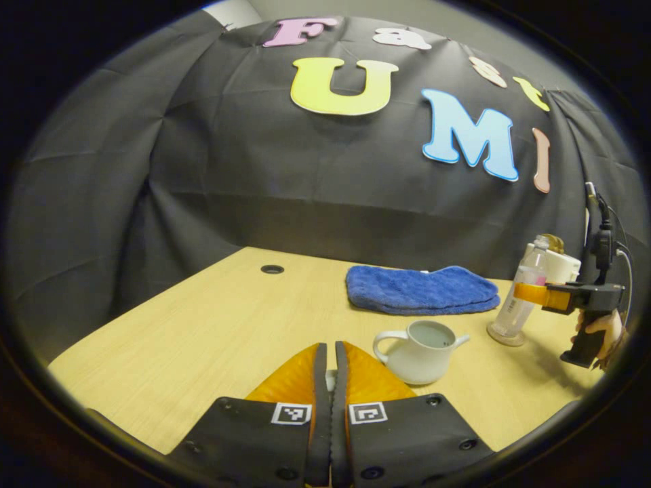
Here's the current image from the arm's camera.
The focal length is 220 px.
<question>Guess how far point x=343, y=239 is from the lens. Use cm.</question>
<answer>About 63.4 cm</answer>
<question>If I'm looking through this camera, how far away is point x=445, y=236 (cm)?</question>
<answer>About 59.6 cm</answer>
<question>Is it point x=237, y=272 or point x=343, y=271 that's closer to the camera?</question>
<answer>Point x=237, y=272</answer>
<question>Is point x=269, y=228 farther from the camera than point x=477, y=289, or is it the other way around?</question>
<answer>Point x=269, y=228</answer>
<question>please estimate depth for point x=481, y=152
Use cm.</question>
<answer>About 51.1 cm</answer>
